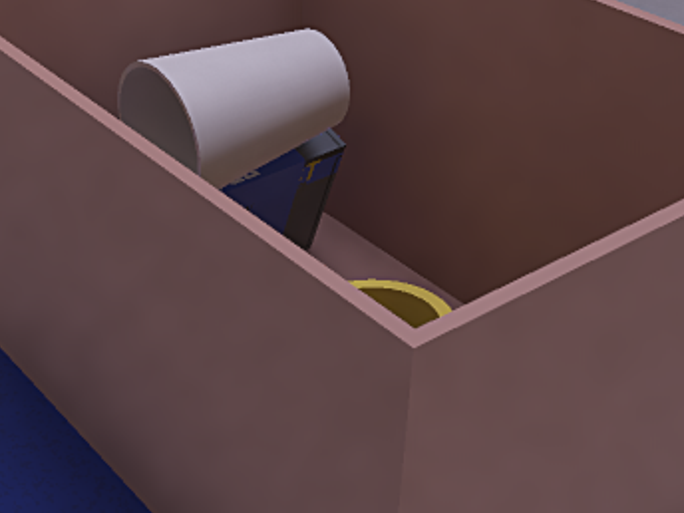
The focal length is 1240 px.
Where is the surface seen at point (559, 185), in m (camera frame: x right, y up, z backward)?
(0.114, 0.037, -0.691)

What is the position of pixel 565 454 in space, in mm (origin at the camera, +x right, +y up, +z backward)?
(86, -78, -500)

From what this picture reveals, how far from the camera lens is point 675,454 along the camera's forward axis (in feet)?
1.857

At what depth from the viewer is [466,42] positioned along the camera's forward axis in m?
0.708

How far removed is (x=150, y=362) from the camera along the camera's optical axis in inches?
22.30

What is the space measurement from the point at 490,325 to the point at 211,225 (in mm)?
117

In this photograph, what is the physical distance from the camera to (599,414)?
19.78 inches

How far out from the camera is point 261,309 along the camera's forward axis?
467 mm

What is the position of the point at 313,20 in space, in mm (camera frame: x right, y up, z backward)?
(-19, 151, -808)

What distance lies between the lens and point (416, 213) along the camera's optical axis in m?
0.794

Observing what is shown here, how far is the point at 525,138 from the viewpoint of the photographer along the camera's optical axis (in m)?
0.698

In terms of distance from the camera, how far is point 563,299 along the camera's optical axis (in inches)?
17.48

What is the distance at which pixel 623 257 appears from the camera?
1.497 feet
